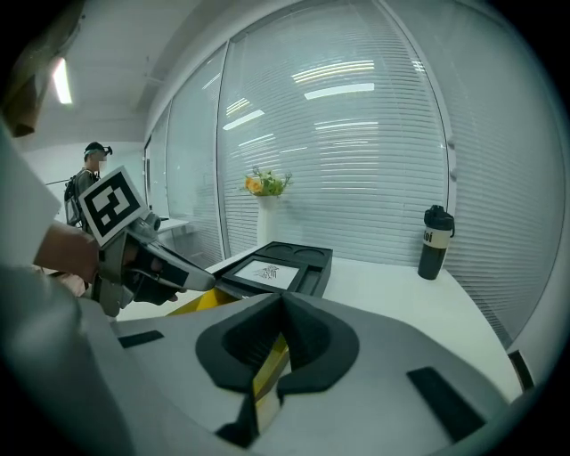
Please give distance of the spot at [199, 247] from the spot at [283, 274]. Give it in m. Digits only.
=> 1.108
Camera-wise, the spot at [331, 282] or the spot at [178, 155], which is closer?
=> spot at [331, 282]
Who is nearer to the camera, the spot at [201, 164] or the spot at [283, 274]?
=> spot at [283, 274]
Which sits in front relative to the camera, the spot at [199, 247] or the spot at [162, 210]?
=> spot at [199, 247]
